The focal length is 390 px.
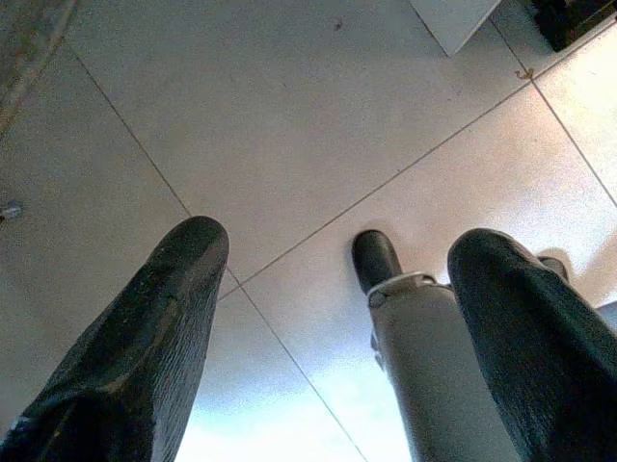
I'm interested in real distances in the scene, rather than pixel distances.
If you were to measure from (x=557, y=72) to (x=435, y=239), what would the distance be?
31.6 cm

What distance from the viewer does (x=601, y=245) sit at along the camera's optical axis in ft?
2.036

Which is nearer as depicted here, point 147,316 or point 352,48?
point 147,316

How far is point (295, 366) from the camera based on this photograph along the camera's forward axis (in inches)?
26.86

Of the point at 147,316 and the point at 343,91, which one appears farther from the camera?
the point at 343,91

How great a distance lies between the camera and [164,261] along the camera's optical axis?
3.07 inches

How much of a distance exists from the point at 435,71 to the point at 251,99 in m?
0.297

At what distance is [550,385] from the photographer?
0.210 ft

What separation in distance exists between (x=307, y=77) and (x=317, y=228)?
24.5cm

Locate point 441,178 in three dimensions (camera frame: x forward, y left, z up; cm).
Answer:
(62.9, -20.7, 8.3)

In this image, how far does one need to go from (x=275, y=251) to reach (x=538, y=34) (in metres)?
0.535

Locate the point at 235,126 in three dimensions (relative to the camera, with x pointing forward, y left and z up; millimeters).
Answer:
(650, 126, 172)

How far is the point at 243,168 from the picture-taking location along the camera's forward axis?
656 mm

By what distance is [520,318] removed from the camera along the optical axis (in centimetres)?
7.1

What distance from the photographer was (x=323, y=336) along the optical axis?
2.201ft

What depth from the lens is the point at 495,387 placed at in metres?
0.084

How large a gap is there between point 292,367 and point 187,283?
65.1cm

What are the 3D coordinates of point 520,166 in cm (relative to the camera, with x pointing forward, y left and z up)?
(61.8, -32.9, 10.1)

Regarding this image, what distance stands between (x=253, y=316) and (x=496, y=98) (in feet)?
1.749

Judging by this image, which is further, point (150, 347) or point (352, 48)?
point (352, 48)

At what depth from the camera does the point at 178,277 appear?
7.3 cm
